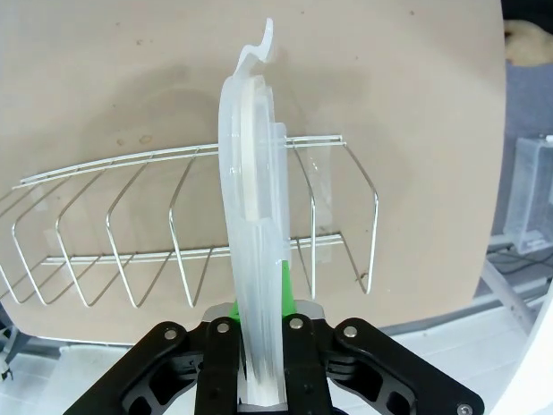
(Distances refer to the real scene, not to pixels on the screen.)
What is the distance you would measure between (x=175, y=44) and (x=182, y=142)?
0.077 m

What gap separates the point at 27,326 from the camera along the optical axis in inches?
12.77

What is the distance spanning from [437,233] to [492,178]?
79 millimetres

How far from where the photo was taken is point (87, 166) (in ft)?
0.812

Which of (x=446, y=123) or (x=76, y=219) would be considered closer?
(x=446, y=123)

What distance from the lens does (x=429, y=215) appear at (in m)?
0.278

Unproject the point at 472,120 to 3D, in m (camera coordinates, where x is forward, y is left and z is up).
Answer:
(0.243, -0.172, 0.077)

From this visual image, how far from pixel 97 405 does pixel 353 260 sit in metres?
0.255

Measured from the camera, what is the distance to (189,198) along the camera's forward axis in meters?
0.262

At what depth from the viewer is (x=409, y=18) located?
8.24 inches

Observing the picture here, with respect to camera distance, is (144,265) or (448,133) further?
(144,265)

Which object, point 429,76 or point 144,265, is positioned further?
point 144,265

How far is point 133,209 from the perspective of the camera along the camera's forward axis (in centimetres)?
26.4

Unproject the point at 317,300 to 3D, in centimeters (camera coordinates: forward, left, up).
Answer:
(30.9, -4.0, -9.0)

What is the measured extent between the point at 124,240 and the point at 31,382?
1.919m

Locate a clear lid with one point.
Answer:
(252, 217)

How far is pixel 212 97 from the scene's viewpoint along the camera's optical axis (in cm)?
23.2

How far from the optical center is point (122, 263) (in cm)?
28.4
